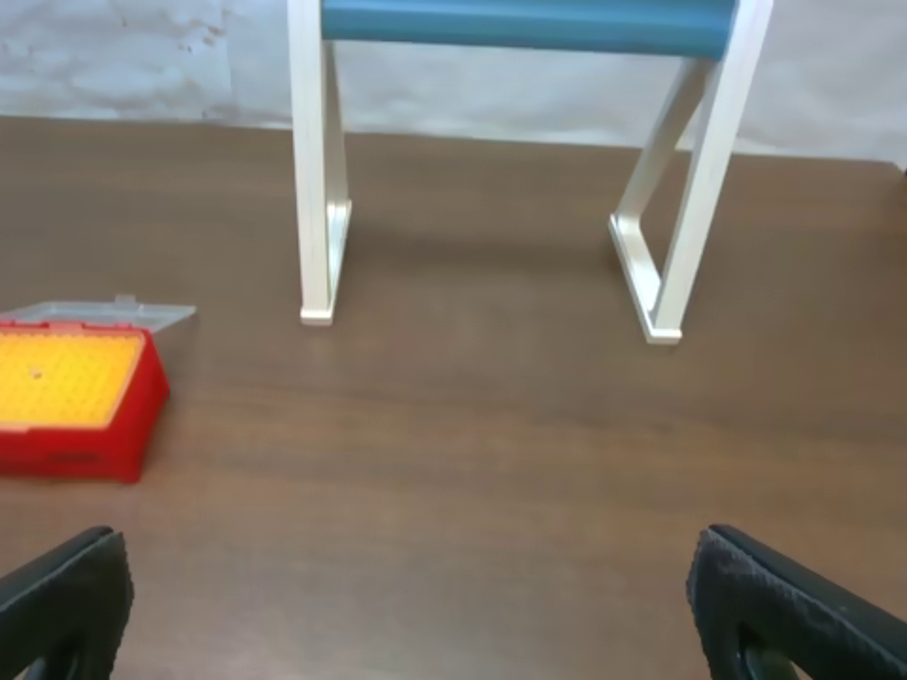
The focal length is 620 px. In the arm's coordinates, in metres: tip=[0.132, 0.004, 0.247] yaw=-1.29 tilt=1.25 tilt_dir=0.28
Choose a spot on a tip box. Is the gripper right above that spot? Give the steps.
Tip box: at (44, 399)
Where the gripper would land: below the image
Gap right in the image ≈ -0.219 m
Gap up in the image ≈ 0.181 m
Image right, in the arm's axes = (cos(yaw), sin(yaw)) = (cos(-1.29), sin(-1.29)) = (0.277, -0.961)
Image up, in the arm's axes = (-sin(yaw), cos(yaw)) = (0.961, 0.277)
Move = gap right · image right + gap up · image up = -0.219 · (0.277, -0.961) + 0.181 · (0.961, 0.277) = (0.113, 0.261) m
New position = tip + move = (0.132, 0.004) + (0.113, 0.261) = (0.245, 0.265) m
Length of the move = √(0.113² + 0.261²) = 0.284 m
Lined up (within 0.02 m)? 0.284 ≥ 0.02, so no
